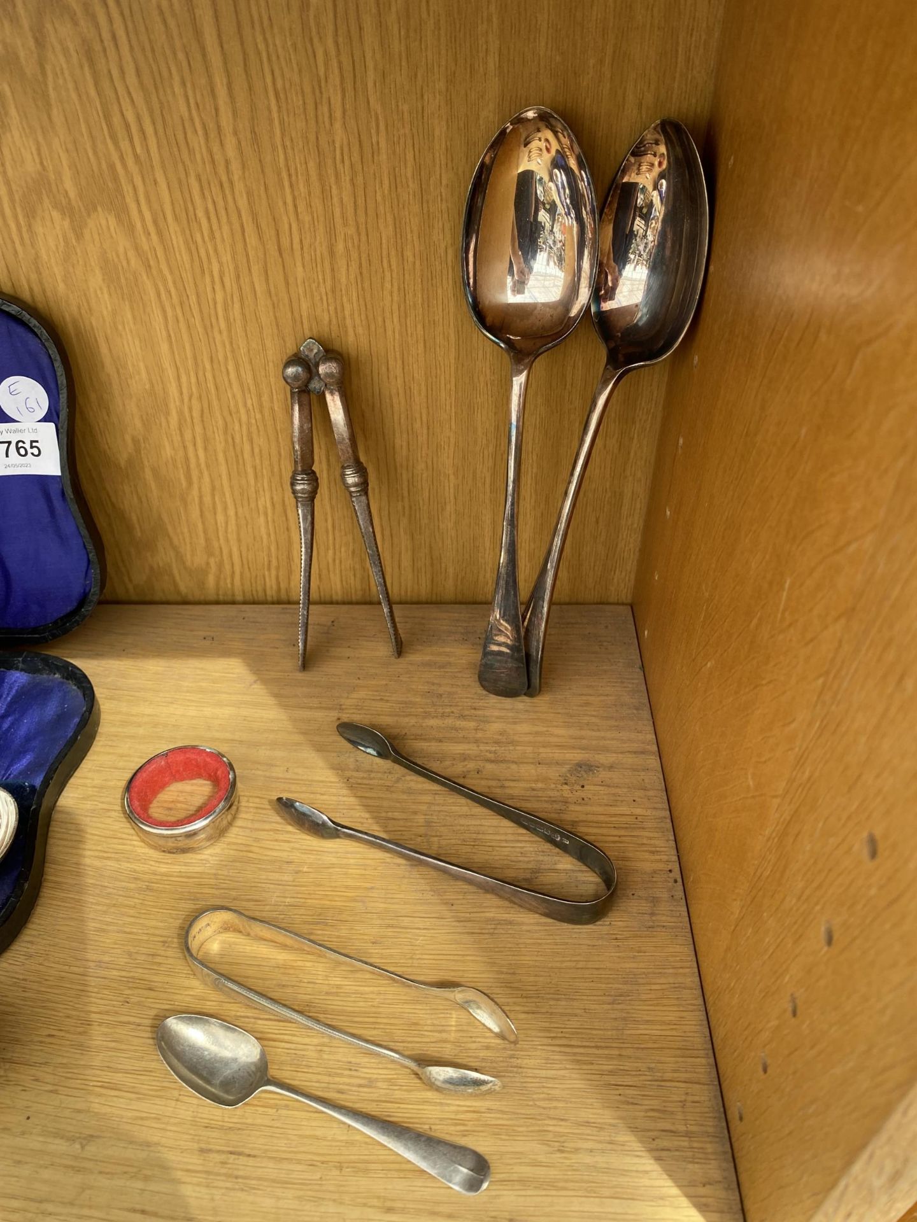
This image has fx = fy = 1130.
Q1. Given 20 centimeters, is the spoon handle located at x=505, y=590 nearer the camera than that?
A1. no

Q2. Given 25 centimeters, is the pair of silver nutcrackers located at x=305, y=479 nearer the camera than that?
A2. no

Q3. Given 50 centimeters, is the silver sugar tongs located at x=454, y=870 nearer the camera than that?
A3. yes

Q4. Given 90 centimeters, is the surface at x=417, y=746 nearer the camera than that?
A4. yes

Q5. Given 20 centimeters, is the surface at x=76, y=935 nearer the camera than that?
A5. no

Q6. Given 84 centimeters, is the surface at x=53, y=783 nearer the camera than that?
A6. yes

